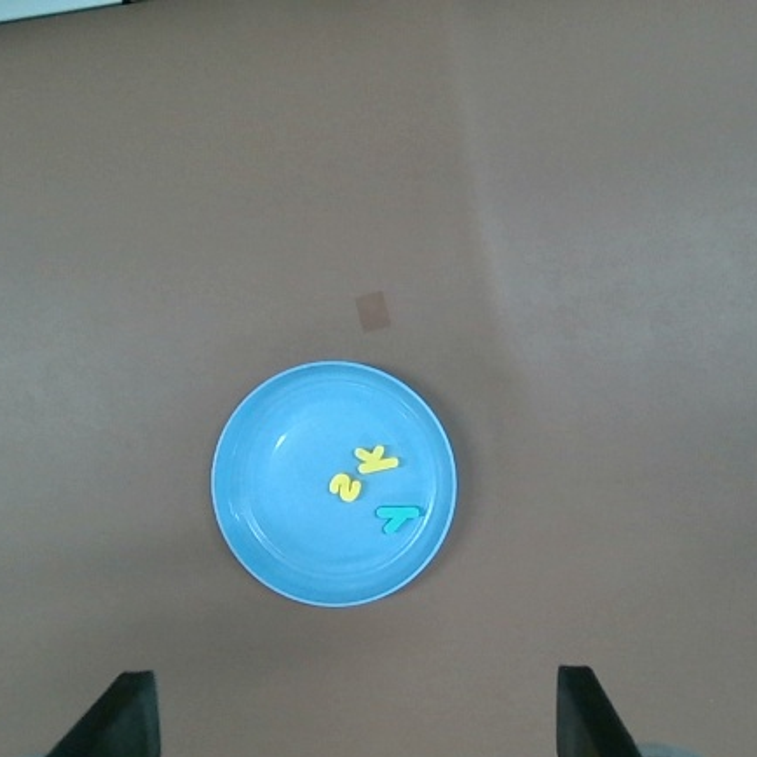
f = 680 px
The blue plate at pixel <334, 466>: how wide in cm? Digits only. 19.6
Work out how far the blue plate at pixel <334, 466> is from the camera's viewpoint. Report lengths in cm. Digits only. 56.0
